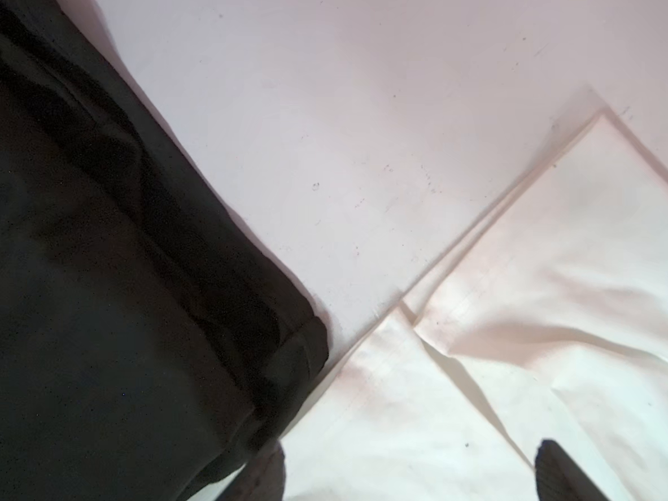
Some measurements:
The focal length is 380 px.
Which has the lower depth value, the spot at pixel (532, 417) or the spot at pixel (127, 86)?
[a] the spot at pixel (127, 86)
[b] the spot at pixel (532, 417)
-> [b]
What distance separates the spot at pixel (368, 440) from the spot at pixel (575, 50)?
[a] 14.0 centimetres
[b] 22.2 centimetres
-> [b]
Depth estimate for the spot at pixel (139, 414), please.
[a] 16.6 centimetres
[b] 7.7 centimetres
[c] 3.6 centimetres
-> [a]
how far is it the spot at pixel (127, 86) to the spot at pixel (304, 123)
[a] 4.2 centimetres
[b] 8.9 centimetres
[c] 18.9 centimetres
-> [b]
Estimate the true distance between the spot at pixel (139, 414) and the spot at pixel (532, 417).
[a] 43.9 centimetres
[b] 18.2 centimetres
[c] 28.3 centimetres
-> [b]
